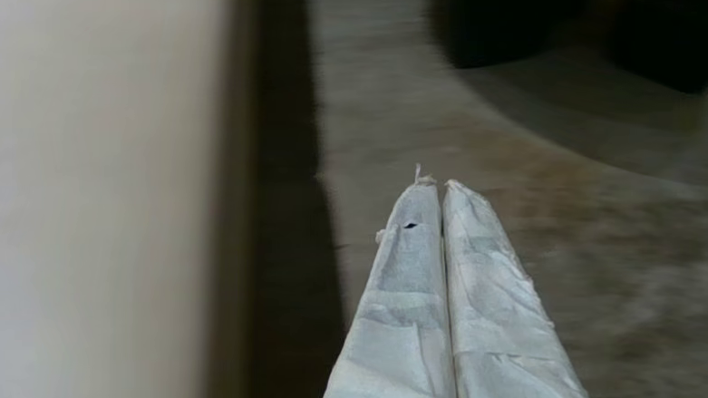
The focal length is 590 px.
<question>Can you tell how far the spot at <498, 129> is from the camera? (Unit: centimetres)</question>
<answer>The camera is 116.2 cm from the spot at <498, 129>.</answer>
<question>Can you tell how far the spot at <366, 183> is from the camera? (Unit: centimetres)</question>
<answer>The camera is 106.0 cm from the spot at <366, 183>.</answer>
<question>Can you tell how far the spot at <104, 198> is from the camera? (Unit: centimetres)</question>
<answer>The camera is 42.0 cm from the spot at <104, 198>.</answer>
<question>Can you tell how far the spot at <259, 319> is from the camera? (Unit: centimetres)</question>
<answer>The camera is 86.1 cm from the spot at <259, 319>.</answer>
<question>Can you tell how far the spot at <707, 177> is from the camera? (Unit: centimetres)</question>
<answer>The camera is 106.6 cm from the spot at <707, 177>.</answer>
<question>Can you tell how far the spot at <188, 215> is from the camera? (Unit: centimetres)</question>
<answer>The camera is 42.0 cm from the spot at <188, 215>.</answer>
